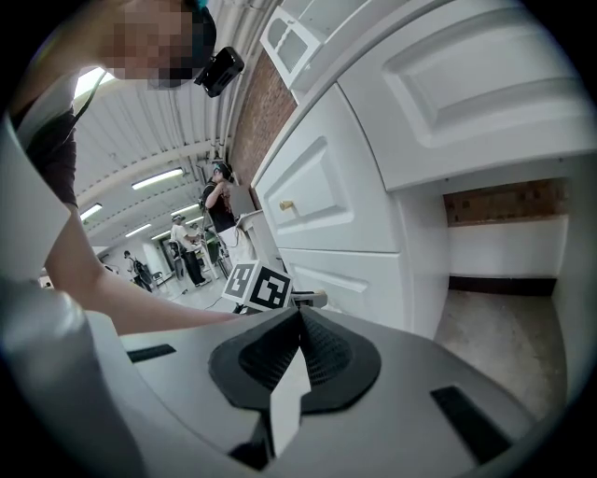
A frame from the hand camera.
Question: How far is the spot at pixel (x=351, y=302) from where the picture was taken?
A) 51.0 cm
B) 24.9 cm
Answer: B

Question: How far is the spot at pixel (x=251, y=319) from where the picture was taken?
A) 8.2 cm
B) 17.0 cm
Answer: A

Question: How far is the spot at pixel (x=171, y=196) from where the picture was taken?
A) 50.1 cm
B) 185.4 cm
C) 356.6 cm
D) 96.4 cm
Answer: C

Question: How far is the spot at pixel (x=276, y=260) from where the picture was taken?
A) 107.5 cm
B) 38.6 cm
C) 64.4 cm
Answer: A

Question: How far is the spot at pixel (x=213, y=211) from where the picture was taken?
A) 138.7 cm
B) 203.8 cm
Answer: A

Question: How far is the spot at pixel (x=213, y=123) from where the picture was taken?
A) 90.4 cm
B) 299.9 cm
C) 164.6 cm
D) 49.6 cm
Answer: C

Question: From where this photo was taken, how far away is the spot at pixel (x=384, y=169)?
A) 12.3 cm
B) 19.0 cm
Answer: A

